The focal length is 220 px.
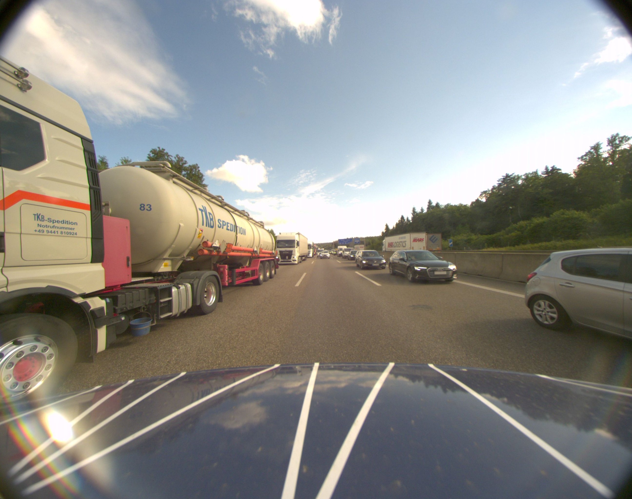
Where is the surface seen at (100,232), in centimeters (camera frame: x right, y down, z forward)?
(-308, -27, 315)

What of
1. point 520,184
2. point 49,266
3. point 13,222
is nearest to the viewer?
point 13,222

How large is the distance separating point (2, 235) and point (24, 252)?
22cm

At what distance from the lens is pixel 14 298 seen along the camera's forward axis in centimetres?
211

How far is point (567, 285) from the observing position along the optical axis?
143 inches

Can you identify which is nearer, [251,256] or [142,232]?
[142,232]

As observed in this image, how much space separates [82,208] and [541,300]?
717 centimetres

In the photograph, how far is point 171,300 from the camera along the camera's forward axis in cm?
436

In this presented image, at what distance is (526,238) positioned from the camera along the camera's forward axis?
4225 cm

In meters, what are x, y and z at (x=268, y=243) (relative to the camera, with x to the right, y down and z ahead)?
(-2.84, -0.50, 12.85)

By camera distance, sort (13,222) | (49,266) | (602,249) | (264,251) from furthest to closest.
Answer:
(602,249) > (264,251) > (49,266) > (13,222)

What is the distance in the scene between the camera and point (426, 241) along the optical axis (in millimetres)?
33462

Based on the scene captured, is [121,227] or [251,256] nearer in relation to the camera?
[121,227]

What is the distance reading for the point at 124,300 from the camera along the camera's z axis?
380 centimetres

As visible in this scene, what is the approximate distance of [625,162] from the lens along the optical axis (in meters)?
62.0

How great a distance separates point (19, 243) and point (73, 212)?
617mm

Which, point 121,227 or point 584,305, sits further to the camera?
point 121,227

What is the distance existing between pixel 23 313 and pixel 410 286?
10266 mm

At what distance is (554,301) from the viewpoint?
12.5 ft

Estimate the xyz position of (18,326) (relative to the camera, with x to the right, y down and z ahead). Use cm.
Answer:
(-356, 89, 264)

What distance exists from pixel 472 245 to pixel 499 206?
34028mm

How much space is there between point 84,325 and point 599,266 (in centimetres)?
716

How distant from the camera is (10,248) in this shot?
6.91 ft
